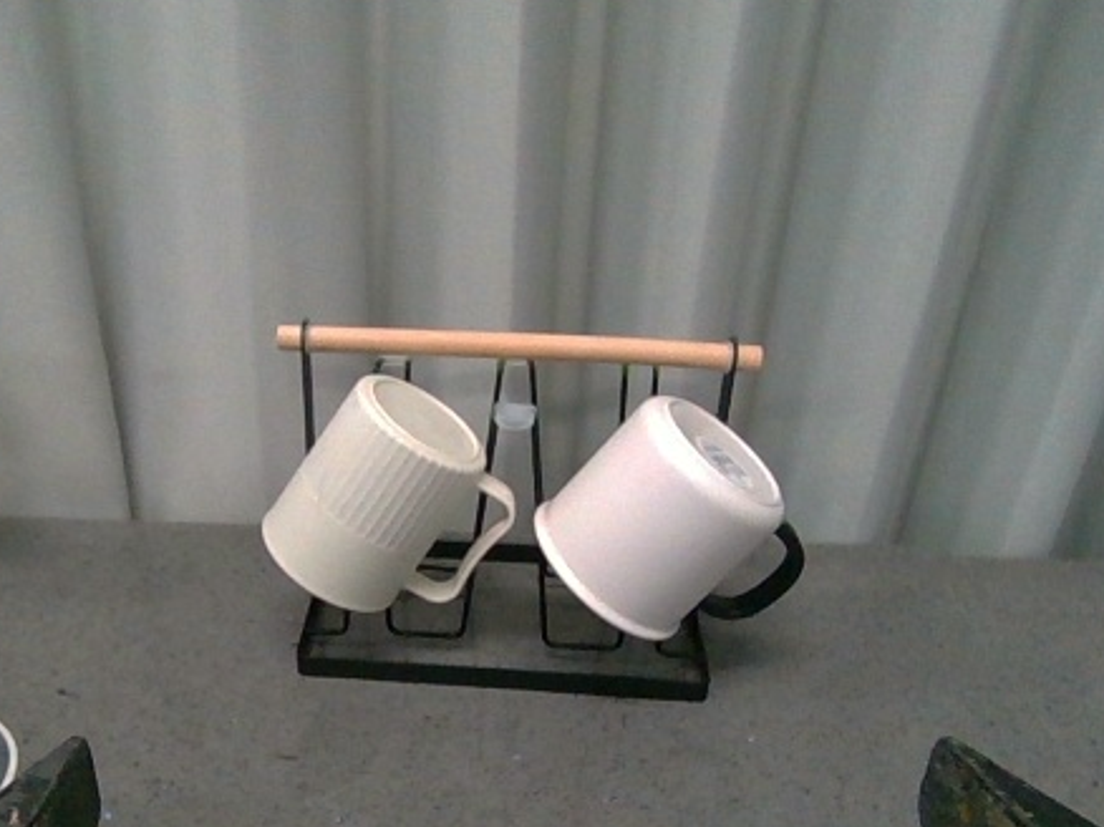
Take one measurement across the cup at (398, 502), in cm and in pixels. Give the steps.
True size ≈ 11.4 cm
Endpoints: (326, 598), (461, 419)
Size in the image = √((461 - 326)² + (598 - 419)²) = 224 px
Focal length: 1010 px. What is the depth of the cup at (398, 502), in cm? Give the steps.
Distance = focal length · true size / size in the image = 1010 · 11.4 / 224 = 51.4 cm
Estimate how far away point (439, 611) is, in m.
0.60
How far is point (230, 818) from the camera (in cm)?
46.9
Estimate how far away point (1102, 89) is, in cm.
55.0
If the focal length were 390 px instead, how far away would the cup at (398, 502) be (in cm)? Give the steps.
Distance = focal length · true size / size in the image = 390 · 11.4 / 224 = 19.8 cm
